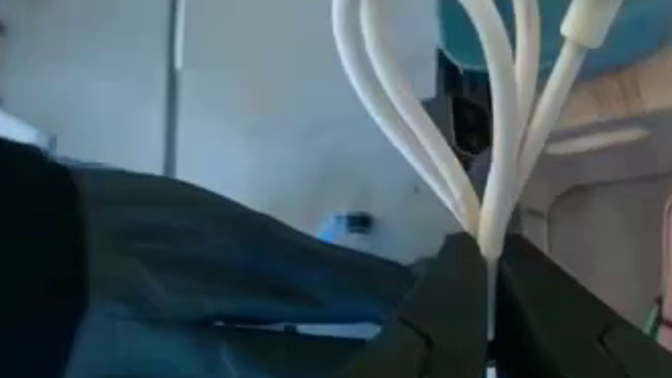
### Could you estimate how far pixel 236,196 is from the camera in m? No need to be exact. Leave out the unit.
2.0

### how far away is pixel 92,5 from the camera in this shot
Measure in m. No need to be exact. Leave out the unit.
3.0

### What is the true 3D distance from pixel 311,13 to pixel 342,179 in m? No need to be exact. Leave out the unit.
0.5

